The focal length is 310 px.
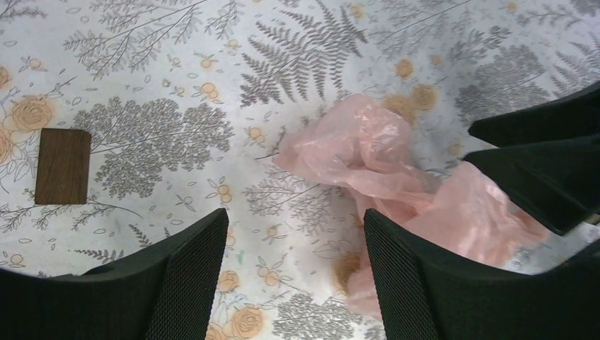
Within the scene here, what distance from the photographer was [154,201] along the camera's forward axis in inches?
10.23

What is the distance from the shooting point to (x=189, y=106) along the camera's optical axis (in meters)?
0.276

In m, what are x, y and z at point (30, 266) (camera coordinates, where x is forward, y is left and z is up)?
(0.233, 0.210, -0.072)

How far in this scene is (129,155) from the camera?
259 mm

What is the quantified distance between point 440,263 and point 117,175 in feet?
0.856

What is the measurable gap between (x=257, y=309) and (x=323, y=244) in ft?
0.273

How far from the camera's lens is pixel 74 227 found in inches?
9.57

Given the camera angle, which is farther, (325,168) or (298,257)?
(298,257)

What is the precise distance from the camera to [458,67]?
354 mm

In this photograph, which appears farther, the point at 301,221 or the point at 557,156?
the point at 301,221

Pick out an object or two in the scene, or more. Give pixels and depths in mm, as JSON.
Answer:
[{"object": "brown wooden block", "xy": [62, 165], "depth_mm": 234}]

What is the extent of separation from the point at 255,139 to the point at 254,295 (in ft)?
0.466

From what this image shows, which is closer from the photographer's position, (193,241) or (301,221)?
(193,241)

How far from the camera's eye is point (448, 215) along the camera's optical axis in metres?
0.211

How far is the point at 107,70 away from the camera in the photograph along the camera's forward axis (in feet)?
0.864

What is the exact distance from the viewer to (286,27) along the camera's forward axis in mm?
309

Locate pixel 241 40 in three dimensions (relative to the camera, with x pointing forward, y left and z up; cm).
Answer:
(29.6, 5.8, 12.9)

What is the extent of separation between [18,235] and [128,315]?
250 millimetres
